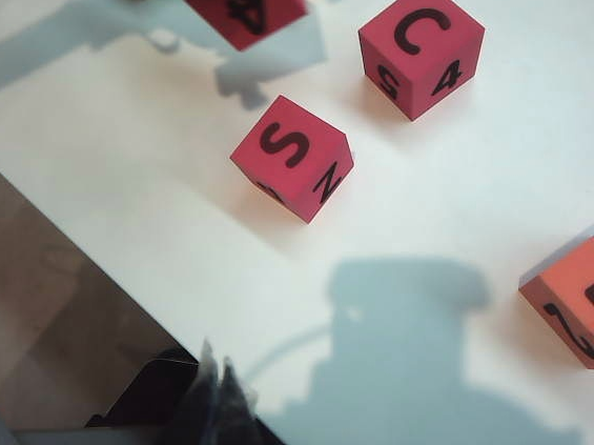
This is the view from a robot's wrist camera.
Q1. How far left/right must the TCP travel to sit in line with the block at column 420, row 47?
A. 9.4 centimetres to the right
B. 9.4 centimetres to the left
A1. A.

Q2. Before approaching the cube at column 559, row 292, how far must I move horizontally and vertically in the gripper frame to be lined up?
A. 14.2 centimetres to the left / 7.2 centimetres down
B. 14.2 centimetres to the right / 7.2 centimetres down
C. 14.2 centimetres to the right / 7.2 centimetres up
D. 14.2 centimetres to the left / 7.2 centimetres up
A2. B.

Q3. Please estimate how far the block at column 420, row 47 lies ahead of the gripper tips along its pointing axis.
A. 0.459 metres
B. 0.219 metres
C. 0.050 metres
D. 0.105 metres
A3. B.

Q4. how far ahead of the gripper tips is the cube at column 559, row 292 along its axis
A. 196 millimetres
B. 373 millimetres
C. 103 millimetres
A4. C.

